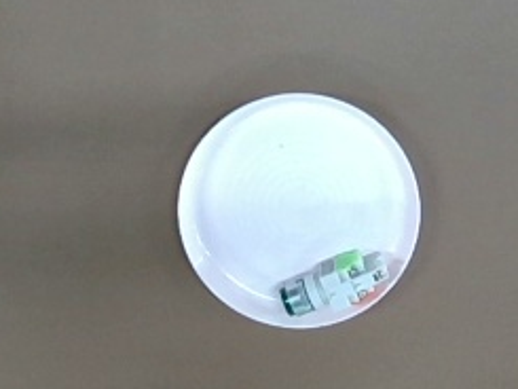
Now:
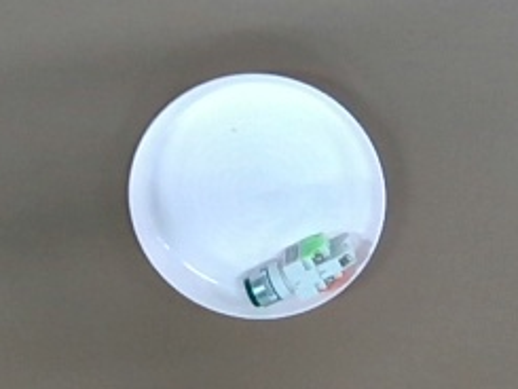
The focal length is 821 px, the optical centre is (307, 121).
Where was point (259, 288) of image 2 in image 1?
[294, 298]
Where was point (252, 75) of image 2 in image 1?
[303, 95]
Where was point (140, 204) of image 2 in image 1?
[187, 211]
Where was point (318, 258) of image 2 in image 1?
[353, 272]
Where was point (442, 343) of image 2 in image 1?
[461, 363]
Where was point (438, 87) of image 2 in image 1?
[475, 119]
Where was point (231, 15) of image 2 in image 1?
[288, 39]
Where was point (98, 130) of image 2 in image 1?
[153, 137]
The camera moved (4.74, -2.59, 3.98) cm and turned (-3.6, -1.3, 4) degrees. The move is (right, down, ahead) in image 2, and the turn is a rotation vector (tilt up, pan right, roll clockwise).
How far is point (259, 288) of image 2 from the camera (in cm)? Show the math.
Same point in image 1: (294, 298)
Lens distortion: small
Corrected for the turn = (294, 298) rotated by (3.6, 1.3, -4) degrees = (323, 245)
Shift in x = 323 - 259 = 64 px
Pixels from centre = 323 - 307 = 16 px
Depth = (focal length * move right - pixels from centre * move ahead) / shift = (821 * 4.74 - 16 * 3.98) / 64 = (3891.54 - 63.68) / 64 = 3827.86 / 64 = 59.8 cm
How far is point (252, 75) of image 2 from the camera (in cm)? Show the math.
Same point in image 1: (303, 95)
Lens distortion: small
Corrected for the turn = (303, 95) rotated by (3.6, 1.3, -4) degrees = (318, 43)
Shift in x = 318 - 252 = 66 px
Pixels from centre = 318 - 307 = 11 px
Depth = (focal length * move right - pixels from centre * move ahead) / shift = (821 * 4.74 - 11 * 3.98) / 66 = (3891.54 - 43.78) / 66 = 3847.76 / 66 = 58.3 cm
